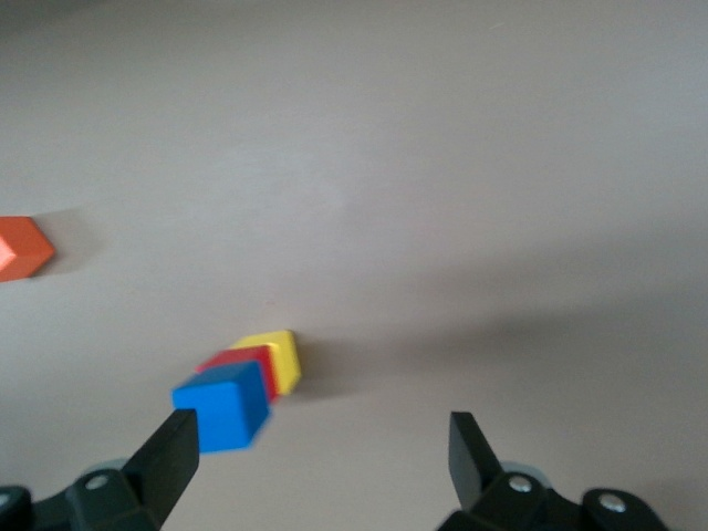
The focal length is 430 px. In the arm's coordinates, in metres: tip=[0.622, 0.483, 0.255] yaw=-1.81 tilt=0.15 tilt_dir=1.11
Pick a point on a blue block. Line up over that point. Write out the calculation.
Blue block: at (222, 410)
Where the gripper would land: (382, 306)
Error right in the image: about -0.093 m
Error up in the image: about -0.044 m
Image right, in the arm's axes = (cos(yaw), sin(yaw)) = (cos(-1.81), sin(-1.81)) = (-0.237, -0.972)
Image up, in the arm's axes = (-sin(yaw), cos(yaw)) = (0.972, -0.237)
Move = error right * image right + error up * image up = -0.093 * (-0.237, -0.972) + (-0.044) * (0.972, -0.237) = (-0.021, 0.101) m
New position = tip + move = (0.622, 0.483) + (-0.021, 0.101) = (0.601, 0.584) m
Length of the move = sqrt((-0.021)^2 + 0.101^2) = 0.103 m
Already lined up (within 0.02 m)? 0.103 >= 0.02, so no
